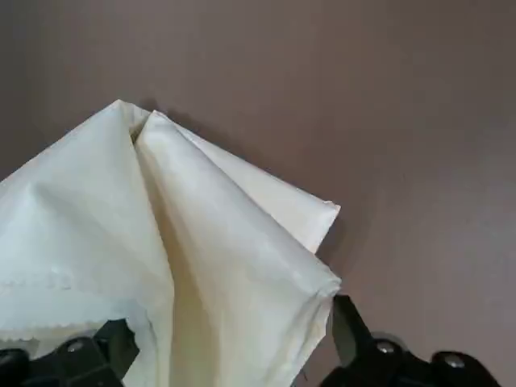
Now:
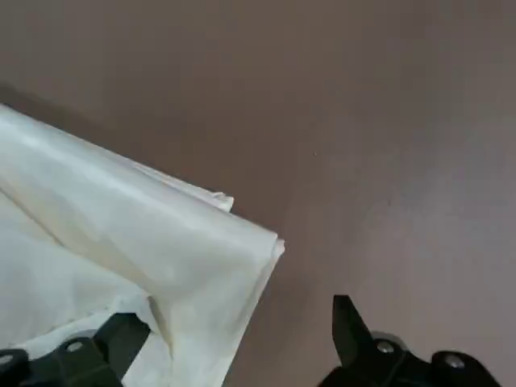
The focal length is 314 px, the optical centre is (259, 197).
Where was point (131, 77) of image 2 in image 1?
[274, 115]
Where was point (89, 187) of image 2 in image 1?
[247, 191]
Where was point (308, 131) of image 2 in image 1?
[401, 158]
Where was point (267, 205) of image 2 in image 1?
[364, 213]
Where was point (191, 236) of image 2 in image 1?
[312, 230]
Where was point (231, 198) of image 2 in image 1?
[338, 206]
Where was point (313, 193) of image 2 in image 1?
[401, 207]
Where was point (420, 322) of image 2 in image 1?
[488, 324]
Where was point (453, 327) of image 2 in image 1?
out of view
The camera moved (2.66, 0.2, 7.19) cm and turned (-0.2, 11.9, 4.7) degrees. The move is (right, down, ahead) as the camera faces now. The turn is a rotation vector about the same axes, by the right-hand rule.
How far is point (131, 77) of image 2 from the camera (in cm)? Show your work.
Same point in image 1: (274, 115)
Lens distortion: small
Without the rotation = (274, 115) rotated by (0.2, -11.9, -4.7) degrees = (201, 114)
Disparity in x = 201 − 131 = 70 px
Pixels from centre = 201 − 259 = -58 px
Depth = (focal length × move right − pixels from centre × move ahead) / disparity = (314 × 2.66 − (-58) × 7.19) / 70 = (835.24 − (-417.02)) / 70 = 1252.26 / 70 = 17.9 cm
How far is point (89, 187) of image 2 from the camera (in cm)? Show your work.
Same point in image 1: (247, 191)
Lens distortion: small
Without the rotation = (247, 191) rotated by (0.2, -11.9, -4.7) degrees = (180, 193)
Disparity in x = 180 − 89 = 91 px
Pixels from centre = 180 − 259 = -79 px
Depth = (focal length × move right − pixels from centre × move ahead) / disparity = (314 × 2.66 − (-79) × 7.19) / 91 = (835.24 − (-568.01)) / 91 = 1403.25 / 91 = 15.4 cm
